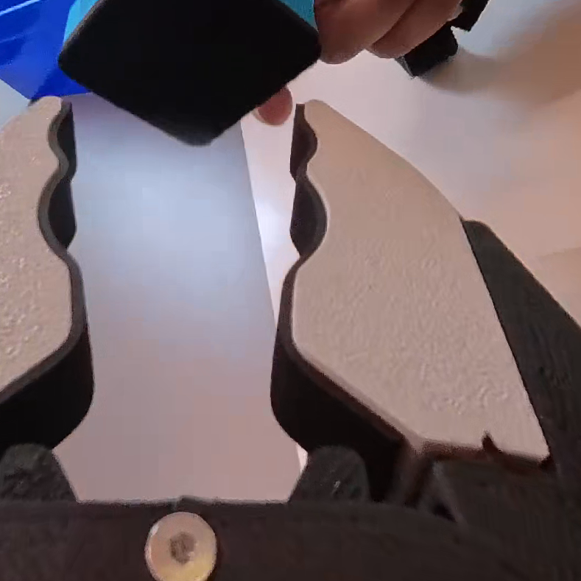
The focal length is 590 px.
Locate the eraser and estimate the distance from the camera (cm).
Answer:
(190, 43), 13.0 cm

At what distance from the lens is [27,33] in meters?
0.393

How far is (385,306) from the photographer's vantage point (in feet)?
0.275

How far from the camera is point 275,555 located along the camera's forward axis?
5.7 cm

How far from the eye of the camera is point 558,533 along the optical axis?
0.221 ft

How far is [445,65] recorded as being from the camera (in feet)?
0.899

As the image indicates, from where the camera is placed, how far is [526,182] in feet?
0.753

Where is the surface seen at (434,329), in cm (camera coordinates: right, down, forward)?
(1.7, 0.3, 8.2)

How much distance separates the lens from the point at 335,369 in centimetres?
7.6

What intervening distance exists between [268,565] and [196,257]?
25.1cm

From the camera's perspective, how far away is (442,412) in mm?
74

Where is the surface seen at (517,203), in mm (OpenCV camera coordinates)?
(79, -35, 228)

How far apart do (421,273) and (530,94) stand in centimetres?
19.0
